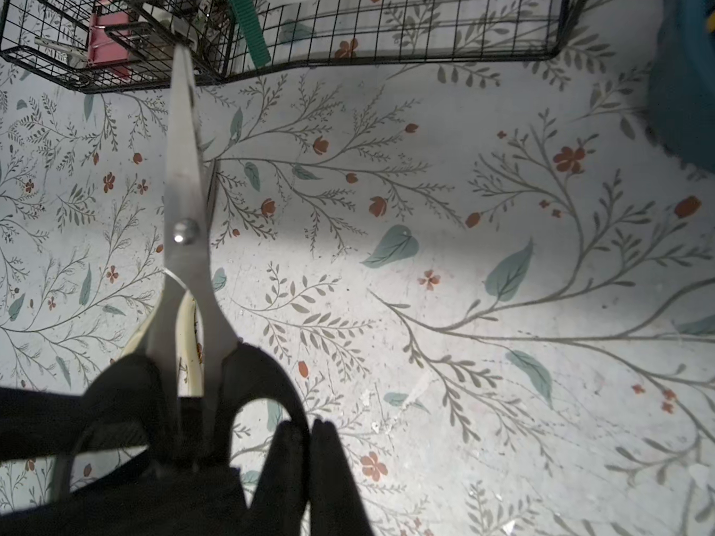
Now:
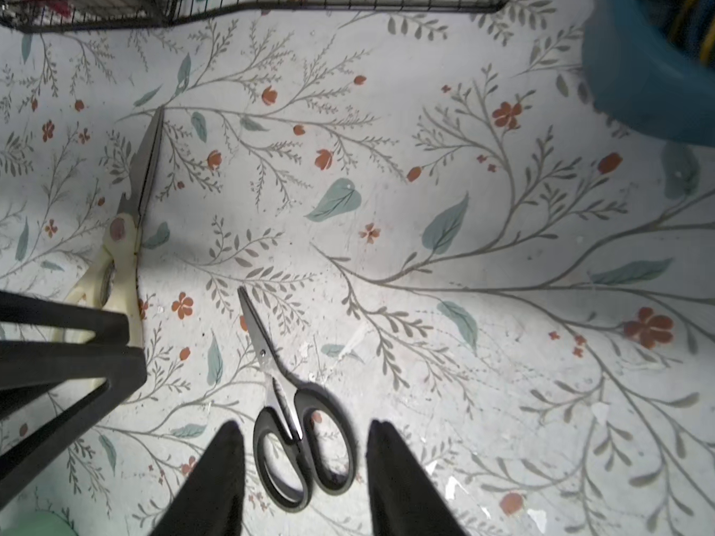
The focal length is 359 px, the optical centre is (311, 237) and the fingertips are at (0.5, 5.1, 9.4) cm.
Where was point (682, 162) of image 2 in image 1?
out of view
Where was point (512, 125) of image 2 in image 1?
[575, 170]
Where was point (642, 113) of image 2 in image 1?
out of view
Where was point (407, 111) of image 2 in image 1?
[462, 157]
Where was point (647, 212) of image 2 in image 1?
out of view
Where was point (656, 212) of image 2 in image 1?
out of view
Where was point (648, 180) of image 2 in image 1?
out of view
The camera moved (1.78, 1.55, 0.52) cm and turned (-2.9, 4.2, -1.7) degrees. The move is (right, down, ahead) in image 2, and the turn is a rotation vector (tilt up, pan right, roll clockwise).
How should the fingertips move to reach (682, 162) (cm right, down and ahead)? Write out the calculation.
In image 1: out of view, so can't triangulate
Estimated depth ≈ 15.2 cm
Right of the camera ≈ 15.8 cm
Down from the camera ≈ -2.9 cm
Offset = (right, down, depth) - fingertips = (15.8, -2.9, 15.2) - (0.5, 5.1, 9.4) = (15.3, -8.0, 5.8) cm
Between the fingers? no
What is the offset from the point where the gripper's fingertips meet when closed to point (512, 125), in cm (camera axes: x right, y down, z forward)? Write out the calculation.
In image 1: (575, 170)
Lens distortion: small, but non-square pixels can throw off triangulation
Estimated depth ≈ 17.7 cm
Right of the camera ≈ 10.0 cm
Down from the camera ≈ -5.1 cm
Offset = (right, down, depth) - fingertips = (10.0, -5.1, 17.7) - (0.5, 5.1, 9.4) = (9.5, -10.2, 8.3) cm
Between the fingers? no
